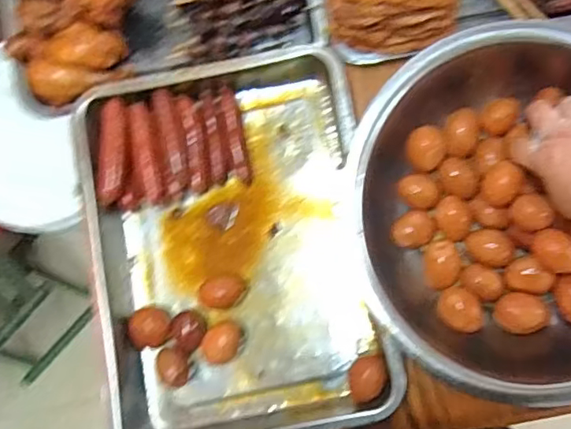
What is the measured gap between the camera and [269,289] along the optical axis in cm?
62.3

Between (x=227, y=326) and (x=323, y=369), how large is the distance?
0.366ft

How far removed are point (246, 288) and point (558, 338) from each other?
1.125 ft

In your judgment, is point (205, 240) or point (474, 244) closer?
point (474, 244)

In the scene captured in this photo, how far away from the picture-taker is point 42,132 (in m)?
0.970

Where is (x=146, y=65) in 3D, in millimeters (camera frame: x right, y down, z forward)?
(-149, -168, 653)

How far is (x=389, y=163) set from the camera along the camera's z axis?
56.6cm

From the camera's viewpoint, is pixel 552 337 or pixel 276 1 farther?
pixel 276 1

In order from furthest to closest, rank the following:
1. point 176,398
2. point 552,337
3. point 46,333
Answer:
point 46,333 > point 176,398 > point 552,337

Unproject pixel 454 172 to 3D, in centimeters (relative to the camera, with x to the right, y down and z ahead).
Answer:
(17.9, -4.4, 55.6)

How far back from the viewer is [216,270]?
2.103 feet

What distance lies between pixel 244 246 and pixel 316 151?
0.132m

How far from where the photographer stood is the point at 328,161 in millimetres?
621

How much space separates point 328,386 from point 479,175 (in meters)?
0.276

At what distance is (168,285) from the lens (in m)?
0.658

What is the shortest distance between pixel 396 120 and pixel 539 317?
0.247 m

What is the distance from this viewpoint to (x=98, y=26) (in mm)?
643

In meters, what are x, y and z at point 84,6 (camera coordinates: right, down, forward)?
(-0.203, -0.218, 0.622)

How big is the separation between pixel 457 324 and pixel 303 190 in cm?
22.3

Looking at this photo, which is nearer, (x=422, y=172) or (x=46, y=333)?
(x=422, y=172)

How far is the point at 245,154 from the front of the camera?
2.093 ft

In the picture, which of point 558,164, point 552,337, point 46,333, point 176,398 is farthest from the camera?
point 46,333

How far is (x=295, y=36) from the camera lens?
2.084 ft
